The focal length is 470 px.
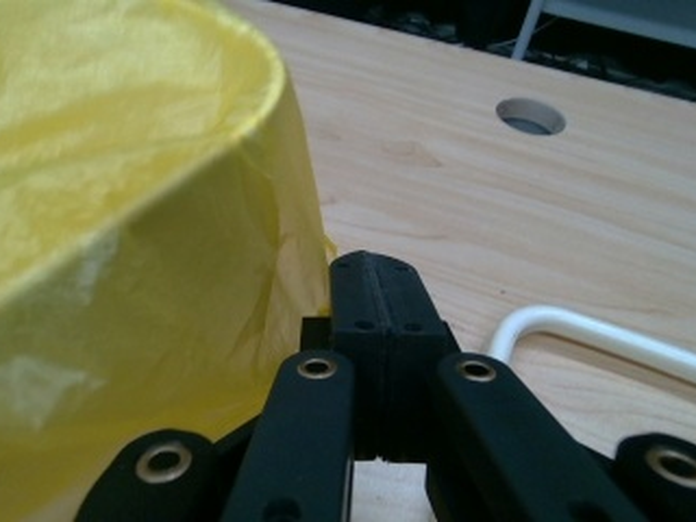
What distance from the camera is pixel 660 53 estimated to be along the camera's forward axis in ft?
5.642

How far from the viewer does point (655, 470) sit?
53 millimetres

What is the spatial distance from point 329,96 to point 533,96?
0.158m

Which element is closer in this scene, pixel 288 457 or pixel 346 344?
pixel 288 457

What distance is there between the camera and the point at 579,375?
0.685 ft

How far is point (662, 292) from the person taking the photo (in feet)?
0.803

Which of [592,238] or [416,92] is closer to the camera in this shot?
[592,238]

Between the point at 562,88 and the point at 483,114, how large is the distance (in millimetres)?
87

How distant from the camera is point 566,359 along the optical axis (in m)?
0.213

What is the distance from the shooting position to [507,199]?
28.4 centimetres

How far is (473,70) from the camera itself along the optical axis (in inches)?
15.33

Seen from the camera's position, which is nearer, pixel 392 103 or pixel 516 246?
pixel 516 246

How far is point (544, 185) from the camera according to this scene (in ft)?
0.968

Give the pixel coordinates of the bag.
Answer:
(83,294)

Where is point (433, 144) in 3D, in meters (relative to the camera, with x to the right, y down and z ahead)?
(0.056, -0.077, 0.315)

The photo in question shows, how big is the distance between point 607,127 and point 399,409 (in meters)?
0.345

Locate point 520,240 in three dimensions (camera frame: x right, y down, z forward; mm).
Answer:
(94, -11, 262)

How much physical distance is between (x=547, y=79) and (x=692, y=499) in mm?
401
